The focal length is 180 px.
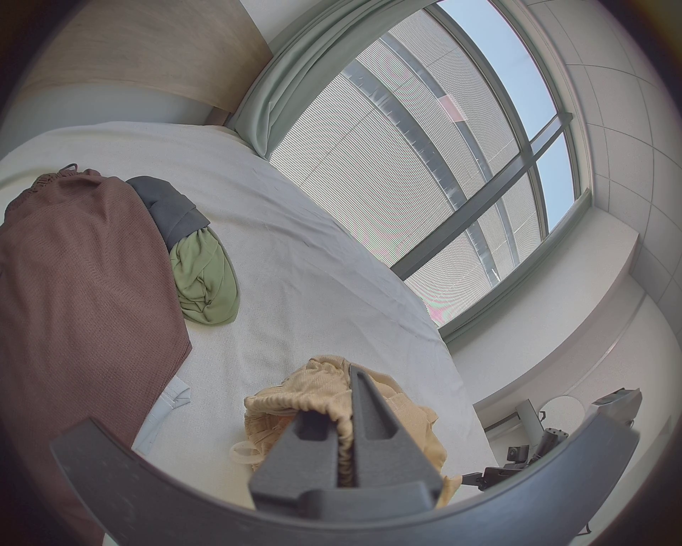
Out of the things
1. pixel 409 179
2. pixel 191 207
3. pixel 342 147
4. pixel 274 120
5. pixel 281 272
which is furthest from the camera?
pixel 409 179

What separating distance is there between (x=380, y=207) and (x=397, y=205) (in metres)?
0.134

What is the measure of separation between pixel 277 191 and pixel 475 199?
146.4cm

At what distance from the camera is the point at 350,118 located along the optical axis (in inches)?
34.80

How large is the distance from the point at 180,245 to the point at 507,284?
2320 millimetres

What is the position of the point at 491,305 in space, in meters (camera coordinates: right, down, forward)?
(1.594, 0.342, 1.583)

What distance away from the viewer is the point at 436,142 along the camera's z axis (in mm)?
999

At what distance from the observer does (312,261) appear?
0.526 m

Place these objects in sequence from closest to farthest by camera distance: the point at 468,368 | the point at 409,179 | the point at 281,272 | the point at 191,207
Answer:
the point at 191,207, the point at 281,272, the point at 409,179, the point at 468,368

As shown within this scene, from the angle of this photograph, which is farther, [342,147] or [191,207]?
[342,147]

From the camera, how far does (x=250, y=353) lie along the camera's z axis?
8.68 inches

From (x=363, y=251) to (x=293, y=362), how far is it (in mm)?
920

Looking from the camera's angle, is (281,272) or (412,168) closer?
(281,272)

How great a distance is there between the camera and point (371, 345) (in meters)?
0.455

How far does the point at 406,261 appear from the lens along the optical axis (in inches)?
58.60

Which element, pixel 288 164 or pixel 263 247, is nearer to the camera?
pixel 263 247

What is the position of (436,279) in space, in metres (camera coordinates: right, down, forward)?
(0.863, 0.055, 1.537)

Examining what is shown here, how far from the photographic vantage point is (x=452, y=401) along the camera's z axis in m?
0.590

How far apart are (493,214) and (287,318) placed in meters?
1.756

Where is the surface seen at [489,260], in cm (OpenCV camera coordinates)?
(143.2, -12.9, 146.4)

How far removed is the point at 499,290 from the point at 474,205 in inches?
38.02

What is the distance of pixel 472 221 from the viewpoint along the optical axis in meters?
1.217

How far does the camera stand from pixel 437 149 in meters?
1.028
